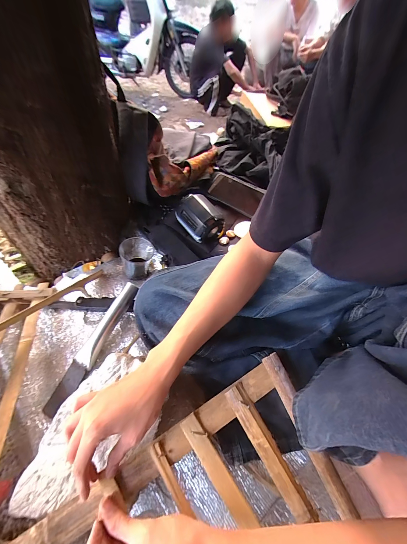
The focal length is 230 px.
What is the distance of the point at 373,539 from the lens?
21.7cm

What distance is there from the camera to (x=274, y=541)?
0.230 metres

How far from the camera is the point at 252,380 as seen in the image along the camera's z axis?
0.350 meters

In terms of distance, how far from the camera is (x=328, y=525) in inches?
9.35

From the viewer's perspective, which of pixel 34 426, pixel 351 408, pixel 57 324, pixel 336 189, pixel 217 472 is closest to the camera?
pixel 351 408

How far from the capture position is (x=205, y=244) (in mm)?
549

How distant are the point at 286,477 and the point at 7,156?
0.583 metres

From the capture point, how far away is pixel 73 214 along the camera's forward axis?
45.3 cm

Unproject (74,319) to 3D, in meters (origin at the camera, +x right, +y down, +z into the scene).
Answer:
(-0.276, 0.101, 0.490)

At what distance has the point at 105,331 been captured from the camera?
0.448 meters

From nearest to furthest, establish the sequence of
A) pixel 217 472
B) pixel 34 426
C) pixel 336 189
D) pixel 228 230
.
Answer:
pixel 336 189
pixel 217 472
pixel 34 426
pixel 228 230

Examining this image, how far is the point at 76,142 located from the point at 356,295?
51.4 centimetres

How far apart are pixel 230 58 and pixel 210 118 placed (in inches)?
20.38

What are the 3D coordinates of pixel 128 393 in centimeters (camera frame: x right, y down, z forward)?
(-9.1, 14.7, 27.7)

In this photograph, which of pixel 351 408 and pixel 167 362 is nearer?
pixel 351 408

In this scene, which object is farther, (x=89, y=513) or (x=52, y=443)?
(x=52, y=443)

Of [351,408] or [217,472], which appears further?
[217,472]

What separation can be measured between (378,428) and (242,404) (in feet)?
0.644

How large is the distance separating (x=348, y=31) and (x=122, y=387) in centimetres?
40.7

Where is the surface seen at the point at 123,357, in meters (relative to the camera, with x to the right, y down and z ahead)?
(-0.132, 0.141, 0.376)

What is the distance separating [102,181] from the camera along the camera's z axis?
46.1 cm

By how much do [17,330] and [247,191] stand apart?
0.616m

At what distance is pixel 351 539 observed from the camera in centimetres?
22.1
